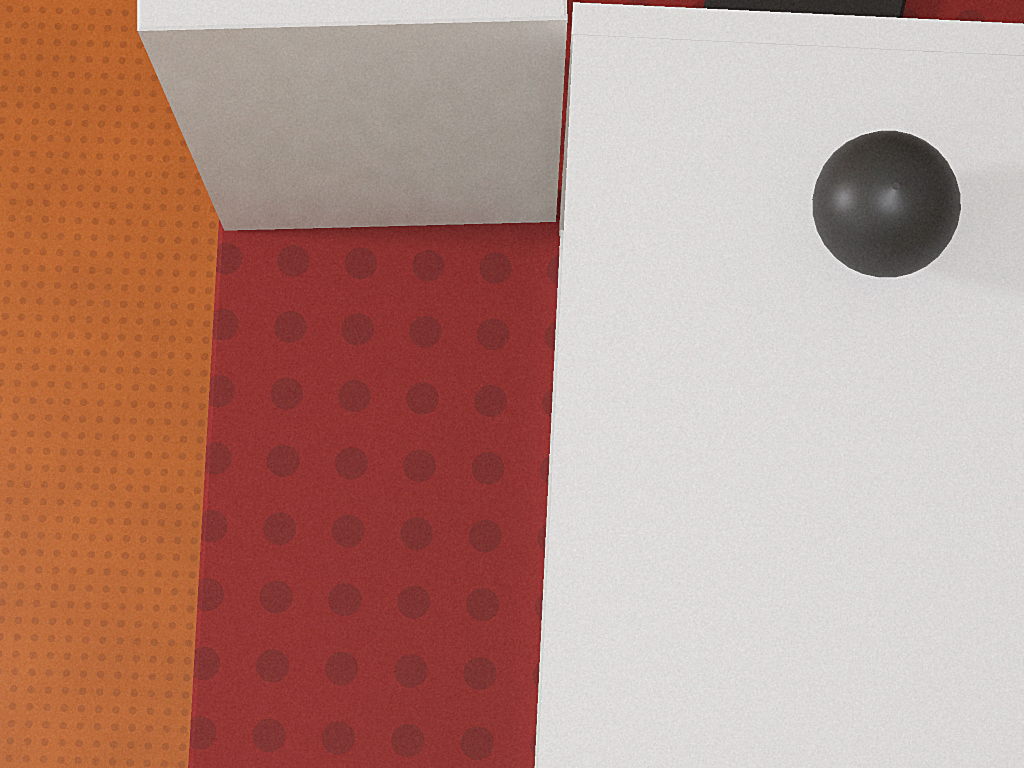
Next: point column 911, row 412 or point column 459, row 161, which is closer to the camera?
A: point column 459, row 161
B: point column 911, row 412
=> B
Tell me the distance from the viewpoint to point column 825, row 449.
A: 4046 mm
B: 1424 mm
C: 845 mm
D: 2401 mm
=> C
Distance of the ball seen at column 886, row 204 from the lens?
A: 815 mm
B: 453 mm
C: 251 mm
D: 140 mm
=> A
